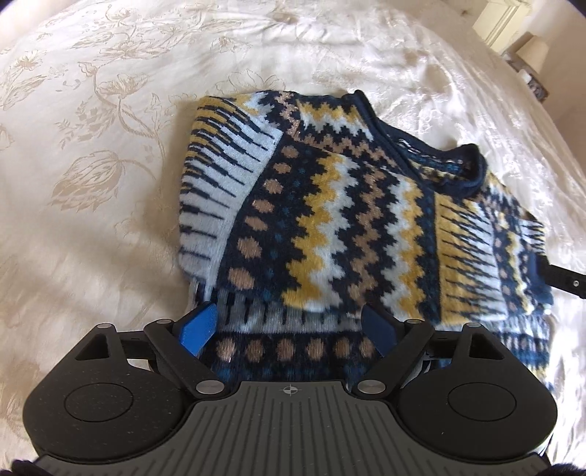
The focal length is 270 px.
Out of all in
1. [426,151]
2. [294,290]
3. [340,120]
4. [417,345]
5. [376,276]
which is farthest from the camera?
[426,151]

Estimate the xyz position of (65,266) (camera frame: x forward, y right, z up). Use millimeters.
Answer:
(127, -140, -14)

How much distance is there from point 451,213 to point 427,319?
0.345 feet

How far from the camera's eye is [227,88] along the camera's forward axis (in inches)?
8.37

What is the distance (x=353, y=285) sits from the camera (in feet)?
0.53

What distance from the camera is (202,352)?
0.420 feet

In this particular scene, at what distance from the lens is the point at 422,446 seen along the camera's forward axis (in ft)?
0.13

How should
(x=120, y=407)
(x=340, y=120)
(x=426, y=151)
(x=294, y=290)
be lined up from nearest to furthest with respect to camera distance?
(x=120, y=407)
(x=294, y=290)
(x=340, y=120)
(x=426, y=151)

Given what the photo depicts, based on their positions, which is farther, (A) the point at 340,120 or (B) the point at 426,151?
(B) the point at 426,151

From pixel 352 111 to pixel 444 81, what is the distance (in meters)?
0.29

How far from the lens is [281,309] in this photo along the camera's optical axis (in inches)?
6.02

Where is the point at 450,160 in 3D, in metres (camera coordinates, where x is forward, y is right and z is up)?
(0.258, 0.180, 0.094)

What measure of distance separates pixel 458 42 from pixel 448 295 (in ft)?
3.58

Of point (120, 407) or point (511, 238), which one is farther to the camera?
point (511, 238)

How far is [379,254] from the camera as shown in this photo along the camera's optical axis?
17.4 centimetres

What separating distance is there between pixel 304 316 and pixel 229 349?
4.7 centimetres

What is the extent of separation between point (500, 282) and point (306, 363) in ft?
0.66

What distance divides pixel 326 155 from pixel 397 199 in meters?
0.06

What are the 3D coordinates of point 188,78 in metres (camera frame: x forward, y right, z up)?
(0.208, -0.095, 0.156)

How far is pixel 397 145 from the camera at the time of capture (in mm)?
242

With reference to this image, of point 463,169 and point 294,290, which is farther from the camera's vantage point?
point 463,169

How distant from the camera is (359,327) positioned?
0.16m

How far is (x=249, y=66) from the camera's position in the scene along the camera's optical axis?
232mm
